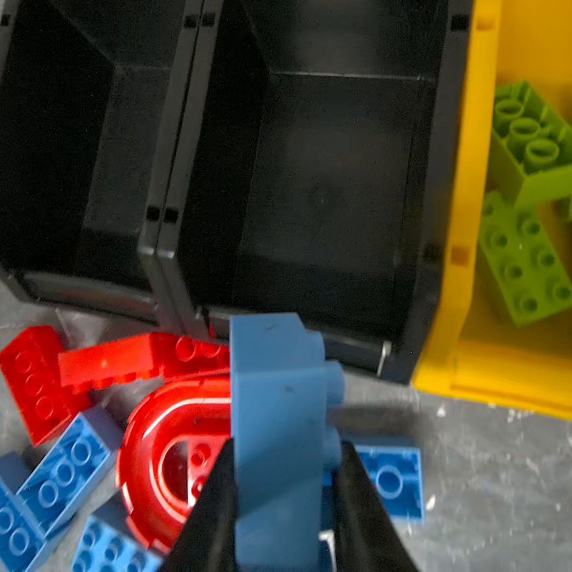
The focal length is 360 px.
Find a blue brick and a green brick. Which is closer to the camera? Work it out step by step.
Blue brick: pixel (76, 463), depth ≈ 21.7 cm
Green brick: pixel (526, 276), depth ≈ 17.8 cm
Comparison: 17.8 < 21.7
Closer: green brick
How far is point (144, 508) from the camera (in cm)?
21.3
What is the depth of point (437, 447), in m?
0.199
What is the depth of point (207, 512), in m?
0.068
